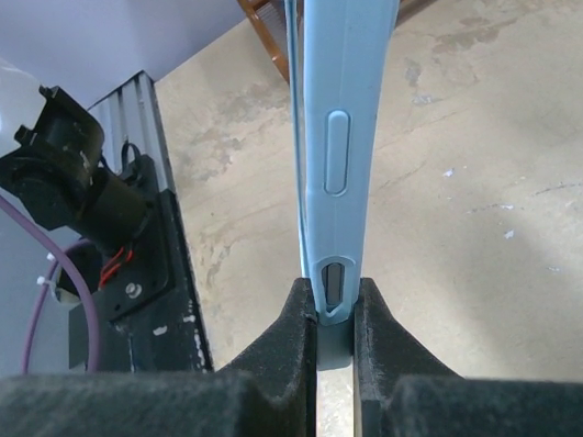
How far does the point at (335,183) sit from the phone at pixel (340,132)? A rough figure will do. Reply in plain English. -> The phone at pixel (340,132) and the point at (335,183) are 1 cm apart.
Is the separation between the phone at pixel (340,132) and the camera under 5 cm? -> No
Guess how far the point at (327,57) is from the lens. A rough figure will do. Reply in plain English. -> By my estimate, the point at (327,57) is 7 cm from the camera.
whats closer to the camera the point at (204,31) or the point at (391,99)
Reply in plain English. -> Comparing the point at (204,31) and the point at (391,99), the smaller distance from the camera belongs to the point at (391,99).
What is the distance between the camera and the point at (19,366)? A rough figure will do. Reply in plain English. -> The point at (19,366) sits 47 cm from the camera.
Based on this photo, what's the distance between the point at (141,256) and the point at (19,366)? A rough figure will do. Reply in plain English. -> The 3D distance between the point at (141,256) and the point at (19,366) comes to 16 cm.
